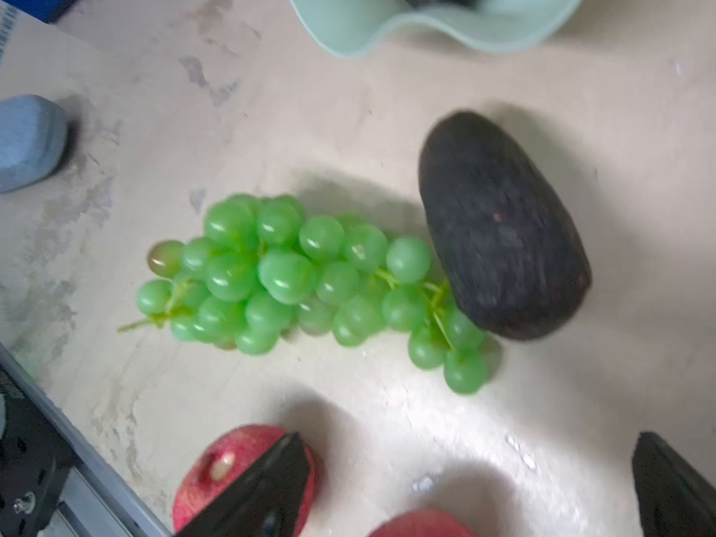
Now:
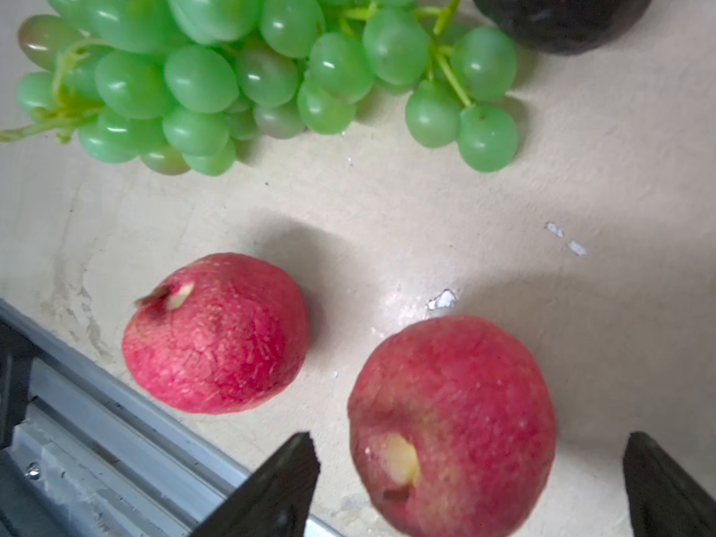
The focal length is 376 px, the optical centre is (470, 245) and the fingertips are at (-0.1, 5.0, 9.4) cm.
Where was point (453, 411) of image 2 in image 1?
out of view
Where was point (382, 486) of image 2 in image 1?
out of view
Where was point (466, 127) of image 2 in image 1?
[449, 362]
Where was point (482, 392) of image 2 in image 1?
out of view
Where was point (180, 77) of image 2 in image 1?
[255, 314]
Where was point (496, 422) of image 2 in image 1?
out of view
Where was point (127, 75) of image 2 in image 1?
[221, 313]
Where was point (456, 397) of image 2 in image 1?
out of view
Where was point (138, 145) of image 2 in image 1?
[211, 337]
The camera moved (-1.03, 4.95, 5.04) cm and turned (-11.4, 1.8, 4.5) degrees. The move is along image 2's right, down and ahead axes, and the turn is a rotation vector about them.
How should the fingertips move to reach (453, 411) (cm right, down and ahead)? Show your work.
In image 1: out of view, so can't triangulate
Depth by eye ≈ 8.8 cm
Right of the camera ≈ -0.4 cm
Down from the camera ≈ 3.7 cm
From the fingertips = (right, down, depth) - fingertips = (-0.4, 3.7, 8.8) - (-0.1, 5.0, 9.4) = (-0.3, -1.3, -0.6) cm
Between the fingers? maybe
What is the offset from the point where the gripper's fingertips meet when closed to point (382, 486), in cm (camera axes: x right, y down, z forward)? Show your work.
In image 1: out of view, so can't triangulate
Depth by eye ≈ 9.0 cm
Right of the camera ≈ -2.1 cm
Down from the camera ≈ 5.4 cm
From the fingertips = (right, down, depth) - fingertips = (-2.1, 5.4, 9.0) - (-0.1, 5.0, 9.4) = (-2.0, 0.4, -0.4) cm
Between the fingers? maybe
